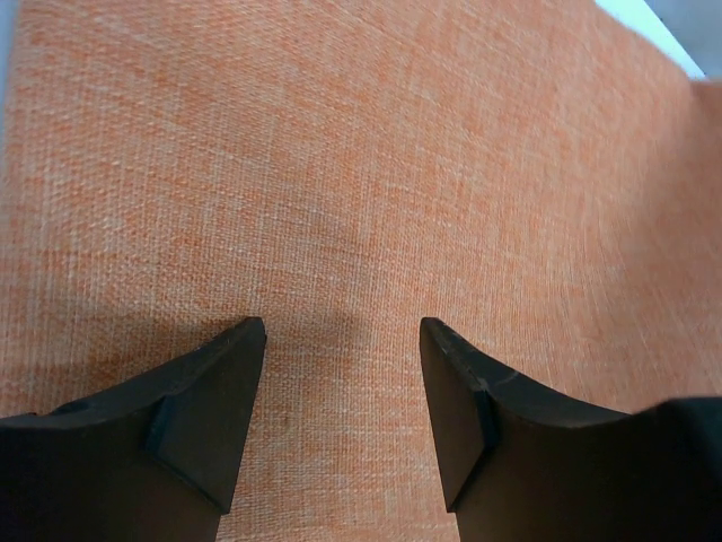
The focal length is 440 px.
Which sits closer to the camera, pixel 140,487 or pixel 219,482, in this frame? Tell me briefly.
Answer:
Pixel 140,487, by the look of it.
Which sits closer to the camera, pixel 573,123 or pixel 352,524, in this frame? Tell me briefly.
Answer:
Pixel 352,524, by the look of it.
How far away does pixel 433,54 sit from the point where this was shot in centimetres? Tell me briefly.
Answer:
Around 18.7 centimeters.
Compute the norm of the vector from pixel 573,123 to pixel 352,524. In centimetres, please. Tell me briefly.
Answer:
Around 22.6 centimeters, point to point.
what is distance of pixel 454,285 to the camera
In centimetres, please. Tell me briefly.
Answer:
Maybe 19.9 centimeters.
